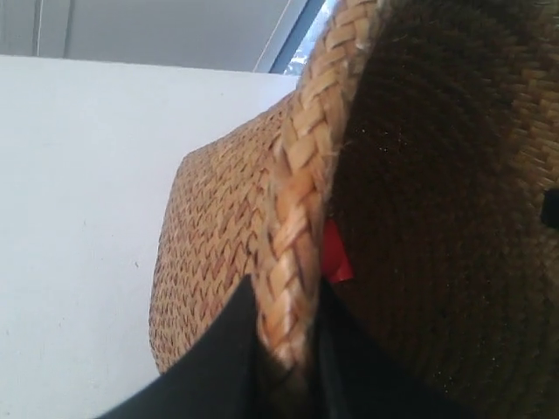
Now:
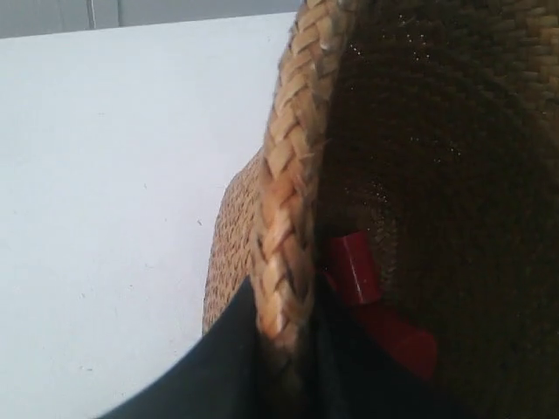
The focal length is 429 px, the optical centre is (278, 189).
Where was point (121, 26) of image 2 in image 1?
[69, 58]
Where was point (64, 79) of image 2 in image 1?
[4, 103]
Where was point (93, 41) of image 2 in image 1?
[38, 69]
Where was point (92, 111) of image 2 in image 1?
[30, 139]
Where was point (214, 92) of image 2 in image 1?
[159, 135]
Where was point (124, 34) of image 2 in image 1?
[72, 66]
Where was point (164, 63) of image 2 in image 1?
[111, 100]
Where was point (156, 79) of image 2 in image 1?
[102, 115]
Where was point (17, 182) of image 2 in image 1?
out of view
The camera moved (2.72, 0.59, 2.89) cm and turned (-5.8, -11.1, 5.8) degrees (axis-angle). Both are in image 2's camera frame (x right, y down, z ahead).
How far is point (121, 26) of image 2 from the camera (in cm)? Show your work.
In image 1: (69, 58)
Lens distortion: small
Without the rotation = (69, 58) rotated by (5.8, 11.1, -5.8) degrees = (146, 38)
Shift in x = 146 - 121 = 25 px
Pixels from centre = 146 - 278 = -132 px
Depth = (focal length * move right - pixels from centre * move ahead) / shift = (429 * 2.72 - (-132) * 2.89) / 25 = (1166.88 - (-381.48)) / 25 = 1548.36 / 25 = 61.9 cm
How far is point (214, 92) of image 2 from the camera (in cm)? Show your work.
In image 1: (159, 135)
Lens distortion: small
Without the rotation = (159, 135) rotated by (5.8, 11.1, -5.8) degrees = (237, 101)
Shift in x = 237 - 214 = 23 px
Pixels from centre = 237 - 278 = -41 px
Depth = (focal length * move right - pixels from centre * move ahead) / shift = (429 * 2.72 - (-41) * 2.89) / 23 = (1166.88 - (-118.49)) / 23 = 1285.37 / 23 = 55.9 cm
